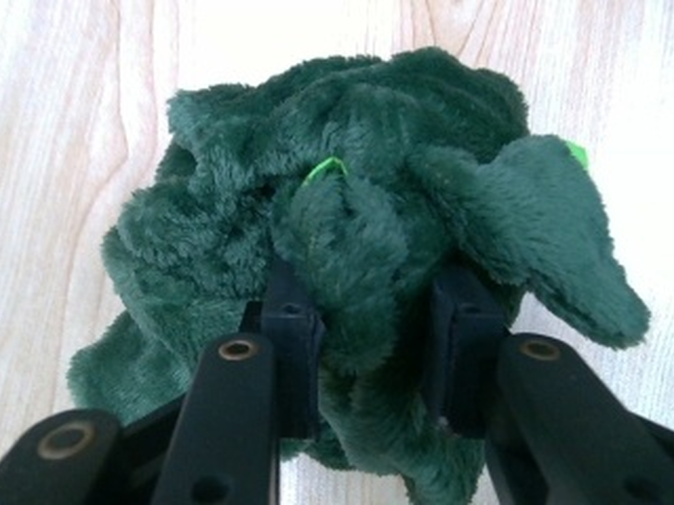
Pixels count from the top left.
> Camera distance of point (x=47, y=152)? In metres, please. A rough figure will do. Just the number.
0.17
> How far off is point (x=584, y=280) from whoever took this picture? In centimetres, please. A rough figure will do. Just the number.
8
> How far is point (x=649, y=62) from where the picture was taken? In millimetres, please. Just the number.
177
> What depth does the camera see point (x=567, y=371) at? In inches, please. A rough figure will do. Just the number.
3
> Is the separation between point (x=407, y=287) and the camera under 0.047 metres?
Nope
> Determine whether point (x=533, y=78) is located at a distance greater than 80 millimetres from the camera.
Yep
